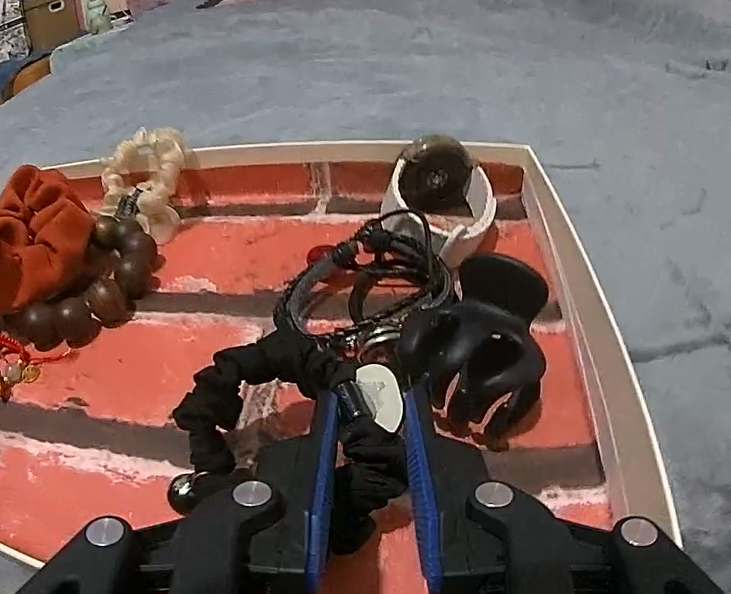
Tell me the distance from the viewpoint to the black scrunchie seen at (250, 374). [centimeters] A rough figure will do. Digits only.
13
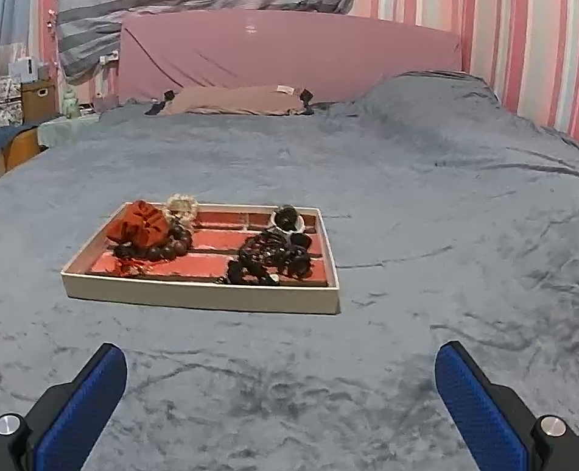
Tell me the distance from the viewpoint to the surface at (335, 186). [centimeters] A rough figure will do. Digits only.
82
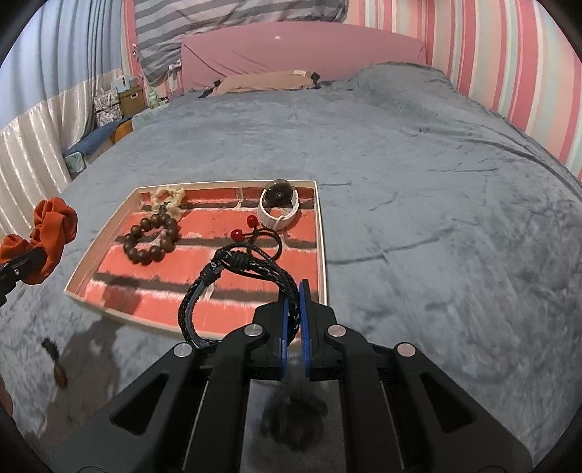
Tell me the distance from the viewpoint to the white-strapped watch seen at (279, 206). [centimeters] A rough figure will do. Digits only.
34
